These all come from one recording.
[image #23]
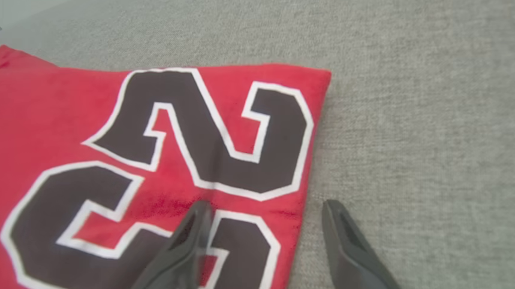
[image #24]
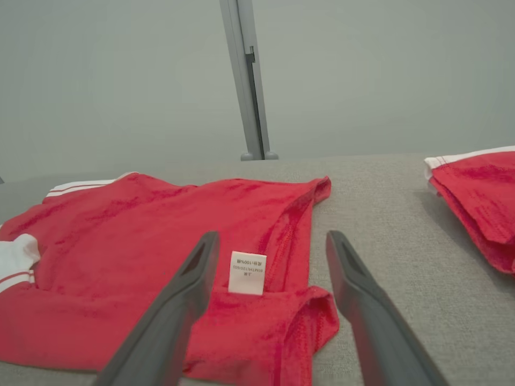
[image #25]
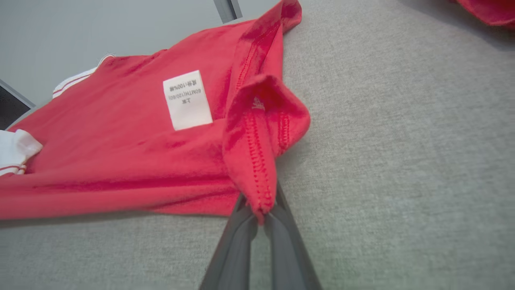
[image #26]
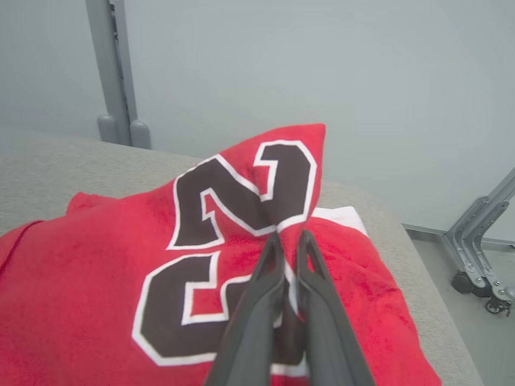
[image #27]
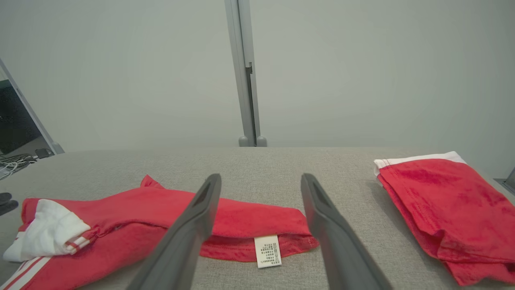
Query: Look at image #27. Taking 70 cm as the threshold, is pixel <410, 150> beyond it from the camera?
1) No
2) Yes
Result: 1) No
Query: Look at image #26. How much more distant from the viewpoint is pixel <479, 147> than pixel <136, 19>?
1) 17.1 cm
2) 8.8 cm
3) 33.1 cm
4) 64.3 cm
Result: 2) 8.8 cm
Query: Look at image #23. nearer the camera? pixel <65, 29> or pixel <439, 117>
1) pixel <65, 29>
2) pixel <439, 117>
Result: 2) pixel <439, 117>
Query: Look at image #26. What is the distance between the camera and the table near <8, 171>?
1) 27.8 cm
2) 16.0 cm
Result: 1) 27.8 cm
